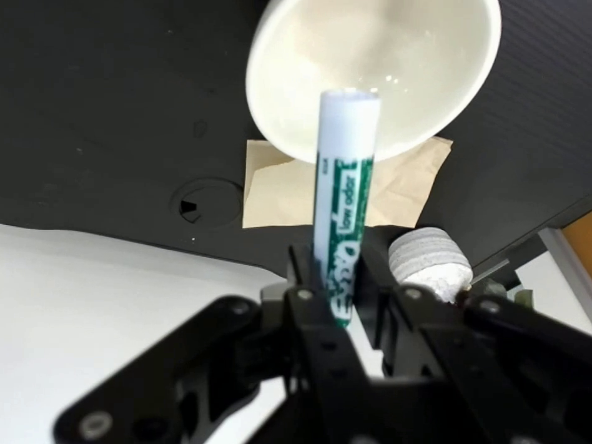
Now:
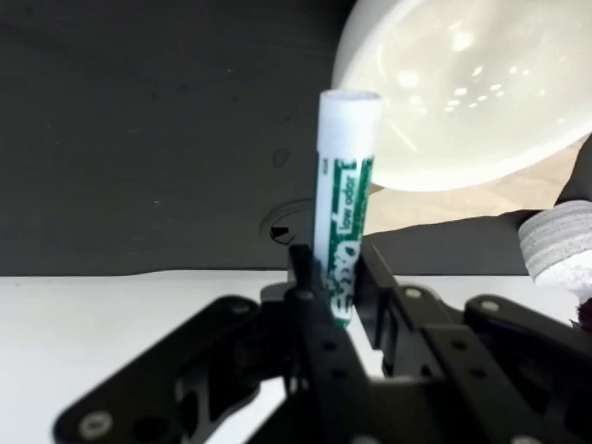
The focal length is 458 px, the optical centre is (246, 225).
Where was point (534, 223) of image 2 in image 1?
[401, 242]
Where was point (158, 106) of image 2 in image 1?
[100, 49]
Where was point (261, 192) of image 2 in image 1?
[178, 161]
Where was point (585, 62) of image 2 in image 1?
[436, 80]
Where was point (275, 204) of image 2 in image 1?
[188, 177]
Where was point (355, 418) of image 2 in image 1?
on the gripper
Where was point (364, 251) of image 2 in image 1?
on the gripper
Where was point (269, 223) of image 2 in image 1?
[179, 196]
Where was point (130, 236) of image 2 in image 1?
[43, 184]
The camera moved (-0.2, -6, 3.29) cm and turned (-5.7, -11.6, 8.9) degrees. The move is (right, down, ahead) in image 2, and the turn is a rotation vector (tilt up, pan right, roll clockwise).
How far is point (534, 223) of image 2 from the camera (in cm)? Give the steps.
In image 1: (401, 242)
Lens distortion: small
Corrected for the turn = (401, 242) rotated by (5.7, 11.6, -8.9) degrees = (511, 161)
Disparity in y = 161 - 223 = -62 px
Pixels from centre = 161 - 225 = -64 px
Depth = (focal length * move down - pixels from centre * move ahead) / disparity = (458 * (-6) - (-64) * 3.29) / (-62) = (-2748 - (-210.56)) / (-62) = -2537.44 / (-62) = 40.9 cm
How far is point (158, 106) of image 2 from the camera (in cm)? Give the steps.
In image 1: (100, 49)
Lens distortion: small
Corrected for the turn = (100, 49) rotated by (5.7, 11.6, -8.9) degrees = (165, 23)
Disparity in y = 23 - 106 = -83 px
Pixels from centre = 23 - 225 = -202 px
Depth = (focal length * move down - pixels from centre * move ahead) / disparity = (458 * (-6) - (-202) * 3.29) / (-83) = (-2748 - (-664.58)) / (-83) = -2083.42 / (-83) = 25.1 cm
